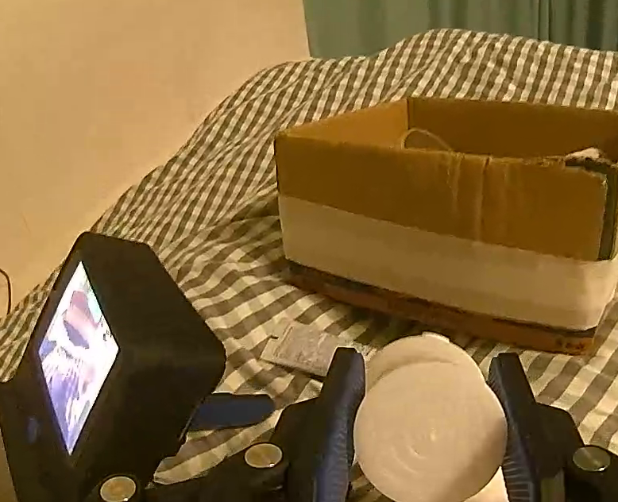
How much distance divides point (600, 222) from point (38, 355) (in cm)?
24.7

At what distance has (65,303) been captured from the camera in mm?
162

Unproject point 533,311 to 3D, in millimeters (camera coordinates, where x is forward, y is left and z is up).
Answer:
(242, -118, -33)

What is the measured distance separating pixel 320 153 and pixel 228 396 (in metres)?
0.148

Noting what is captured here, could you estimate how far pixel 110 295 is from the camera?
0.144 metres

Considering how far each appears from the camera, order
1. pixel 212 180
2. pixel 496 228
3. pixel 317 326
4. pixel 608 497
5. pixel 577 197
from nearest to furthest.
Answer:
pixel 608 497
pixel 577 197
pixel 496 228
pixel 317 326
pixel 212 180

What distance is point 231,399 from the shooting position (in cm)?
25.2

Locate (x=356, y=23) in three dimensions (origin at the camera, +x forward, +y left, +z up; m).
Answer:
(1.265, -0.108, 0.630)

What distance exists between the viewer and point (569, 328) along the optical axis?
233 millimetres

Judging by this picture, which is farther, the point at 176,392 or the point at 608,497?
the point at 176,392

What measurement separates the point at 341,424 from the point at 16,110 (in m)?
0.764

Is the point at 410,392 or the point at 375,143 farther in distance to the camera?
the point at 375,143

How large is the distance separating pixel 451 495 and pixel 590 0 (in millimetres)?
2561

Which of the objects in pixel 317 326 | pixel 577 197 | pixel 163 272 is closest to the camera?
pixel 163 272

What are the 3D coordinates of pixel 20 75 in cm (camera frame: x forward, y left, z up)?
(63.3, 46.2, 25.5)

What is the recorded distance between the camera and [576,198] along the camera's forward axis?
20.4 centimetres

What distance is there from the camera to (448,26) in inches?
63.69

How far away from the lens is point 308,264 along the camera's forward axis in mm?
336

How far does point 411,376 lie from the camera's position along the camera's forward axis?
0.317ft

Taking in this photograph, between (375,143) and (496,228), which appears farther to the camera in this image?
(375,143)

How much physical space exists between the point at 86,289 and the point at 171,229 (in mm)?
432

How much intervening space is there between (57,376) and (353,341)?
8.17 inches

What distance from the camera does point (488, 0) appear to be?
1.778 meters
